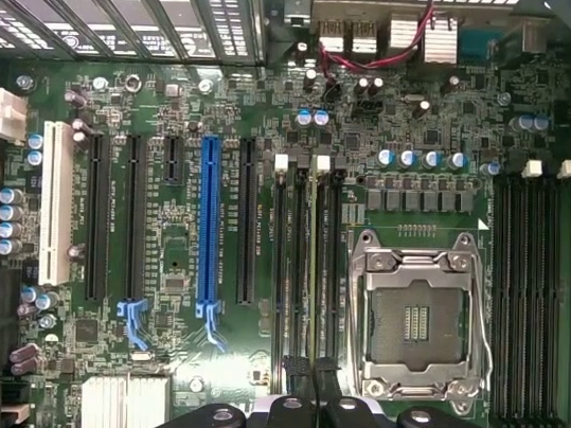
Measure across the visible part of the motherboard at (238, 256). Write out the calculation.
True size ≈ 31.6 cm
Edge pixels: (6, 263), (567, 247)
Size in pixels = √((567 − 6)² + (263 − 247)²) = 561 px
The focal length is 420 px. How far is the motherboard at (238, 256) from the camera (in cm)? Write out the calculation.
Distance from the camera = focal length × true size ÷ size in pixels = 420 × 31.6 ÷ 561 = 23.7 cm
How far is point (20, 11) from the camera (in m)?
0.181
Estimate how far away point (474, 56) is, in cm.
23.7
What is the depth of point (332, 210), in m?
0.233
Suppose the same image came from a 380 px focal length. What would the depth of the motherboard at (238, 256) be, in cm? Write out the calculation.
Distance from the camera = focal length × true size ÷ size in pixels = 380 × 31.6 ÷ 561 = 21.4 cm
